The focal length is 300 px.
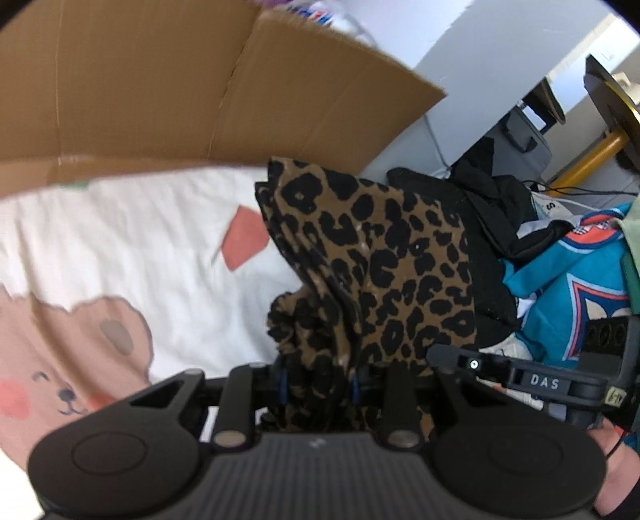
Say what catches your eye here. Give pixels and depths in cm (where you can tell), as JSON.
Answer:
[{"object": "leopard cloth", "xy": [383, 272]}, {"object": "sheet", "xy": [120, 249], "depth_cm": 23.6}]

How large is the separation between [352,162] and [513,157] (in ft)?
1.911

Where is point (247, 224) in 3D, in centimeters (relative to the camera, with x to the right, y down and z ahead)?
(-7.5, -6.5, 31.6)

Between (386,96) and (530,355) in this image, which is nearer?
(386,96)

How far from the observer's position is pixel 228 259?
0.941 feet

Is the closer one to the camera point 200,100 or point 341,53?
point 341,53

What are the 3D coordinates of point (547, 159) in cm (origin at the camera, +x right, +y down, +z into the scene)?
(71.5, -38.1, 64.4)

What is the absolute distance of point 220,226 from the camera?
299 millimetres

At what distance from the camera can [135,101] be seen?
9.60 inches

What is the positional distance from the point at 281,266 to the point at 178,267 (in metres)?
0.107

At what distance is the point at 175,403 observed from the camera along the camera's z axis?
0.072m

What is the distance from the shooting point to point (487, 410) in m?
0.064

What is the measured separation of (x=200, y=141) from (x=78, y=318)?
0.833 feet

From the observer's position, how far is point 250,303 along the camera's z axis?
27.6cm

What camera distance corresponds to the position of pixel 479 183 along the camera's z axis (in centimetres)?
52.0

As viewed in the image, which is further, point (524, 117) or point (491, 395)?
point (524, 117)

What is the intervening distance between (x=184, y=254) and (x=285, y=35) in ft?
0.773

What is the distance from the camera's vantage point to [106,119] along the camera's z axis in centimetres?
24.8
